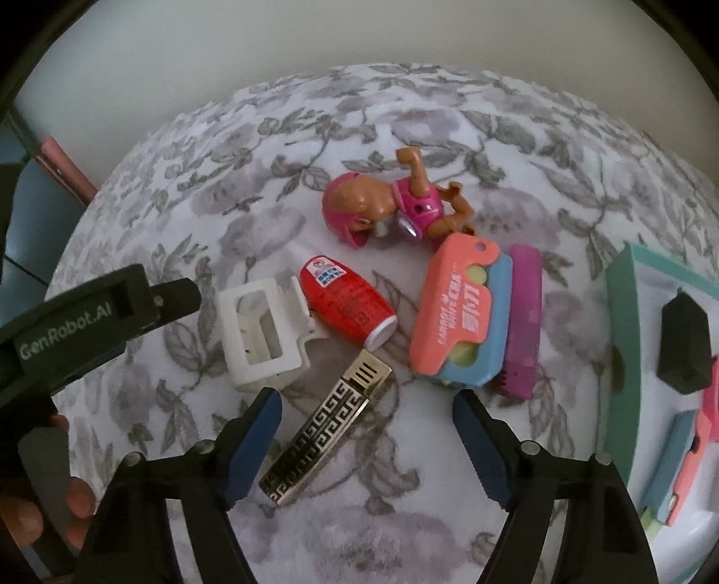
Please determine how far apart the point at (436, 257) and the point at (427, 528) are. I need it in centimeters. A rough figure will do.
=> around 13 centimeters
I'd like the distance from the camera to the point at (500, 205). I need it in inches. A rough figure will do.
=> around 6 inches
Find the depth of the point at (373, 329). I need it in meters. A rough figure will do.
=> around 0.12 meters
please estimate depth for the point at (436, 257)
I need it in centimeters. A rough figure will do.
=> around 12 centimeters
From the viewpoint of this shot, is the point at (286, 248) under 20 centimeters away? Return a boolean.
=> true
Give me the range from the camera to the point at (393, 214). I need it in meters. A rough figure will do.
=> around 0.13 meters
